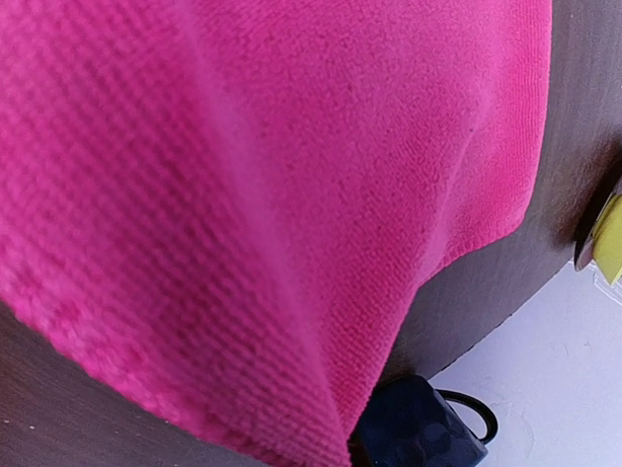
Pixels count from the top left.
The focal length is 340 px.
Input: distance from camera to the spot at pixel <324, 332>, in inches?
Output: 3.6 in
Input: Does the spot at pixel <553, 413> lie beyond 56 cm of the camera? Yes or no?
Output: No
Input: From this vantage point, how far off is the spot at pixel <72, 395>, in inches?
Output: 3.8 in
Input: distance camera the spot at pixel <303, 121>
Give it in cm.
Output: 7.1 cm
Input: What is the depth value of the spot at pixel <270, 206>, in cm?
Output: 7.7 cm
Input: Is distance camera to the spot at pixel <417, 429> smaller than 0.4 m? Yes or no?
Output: Yes
